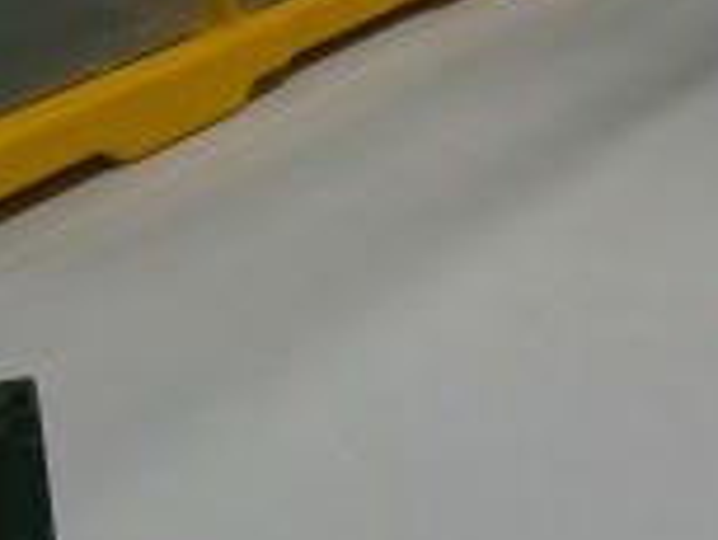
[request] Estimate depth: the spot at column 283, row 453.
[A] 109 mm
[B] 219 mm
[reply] B
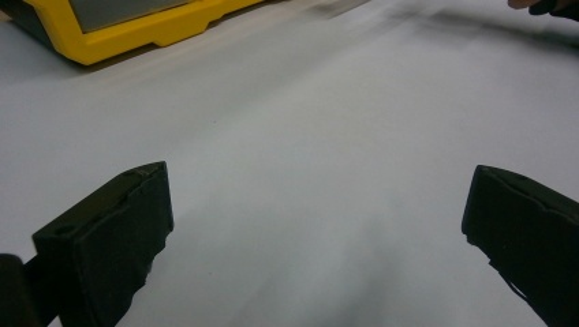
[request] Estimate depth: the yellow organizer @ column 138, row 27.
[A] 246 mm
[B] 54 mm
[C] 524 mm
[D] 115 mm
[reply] A
